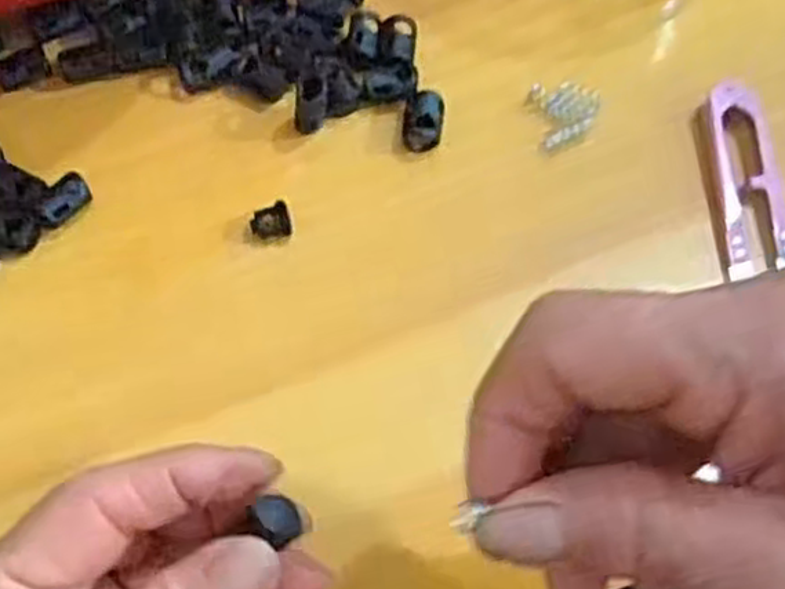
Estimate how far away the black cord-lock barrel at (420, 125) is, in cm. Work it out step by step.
Endpoints: (426, 89), (418, 154)
Real span ≈ 2.3 cm
Span in pixels = √((426 - 418)² + (154 - 89)²) = 65 px
Focal length ≈ 950 px
Depth = focal length × real span / span in pixels = 950 × 2.3 / 65 = 33.6 cm
